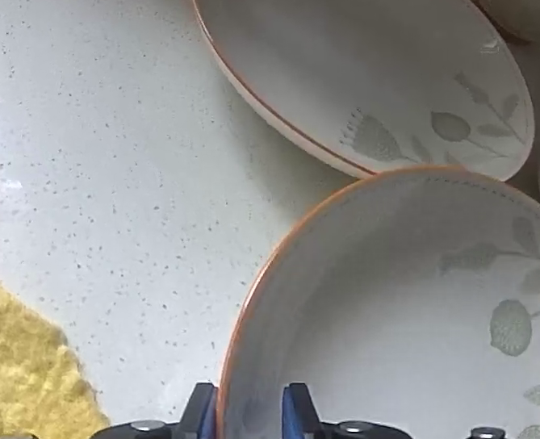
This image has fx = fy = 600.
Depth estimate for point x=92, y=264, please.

About 20.0 centimetres

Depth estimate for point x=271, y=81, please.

About 27.3 centimetres

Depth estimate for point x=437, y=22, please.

About 32.8 centimetres

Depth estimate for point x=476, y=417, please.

About 20.8 centimetres

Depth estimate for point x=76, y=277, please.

About 19.5 centimetres

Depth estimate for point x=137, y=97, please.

About 24.4 centimetres

